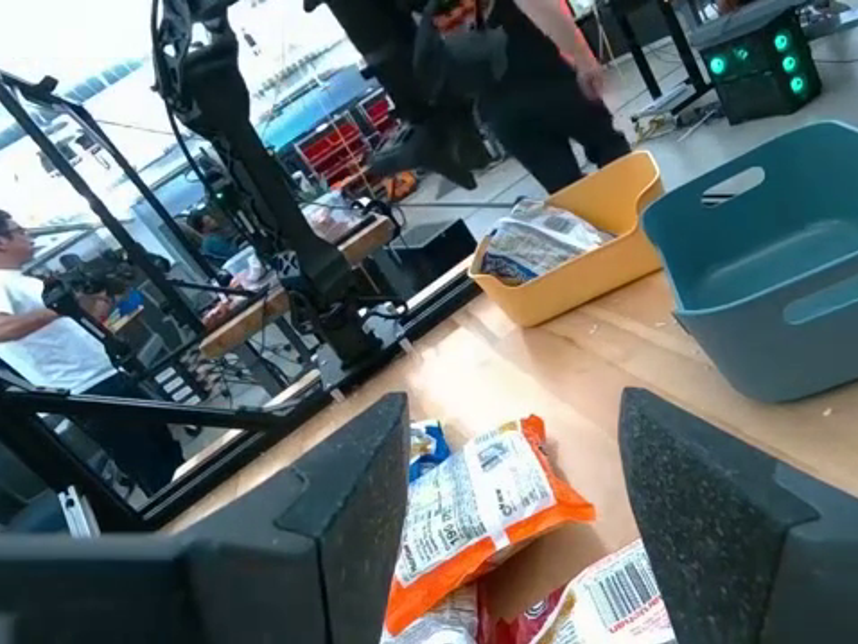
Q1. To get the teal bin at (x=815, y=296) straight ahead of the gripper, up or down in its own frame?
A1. down

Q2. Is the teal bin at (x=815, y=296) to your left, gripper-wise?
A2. no

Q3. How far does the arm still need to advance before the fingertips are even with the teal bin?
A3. about 180 mm

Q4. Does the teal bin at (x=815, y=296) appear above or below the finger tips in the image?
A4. above

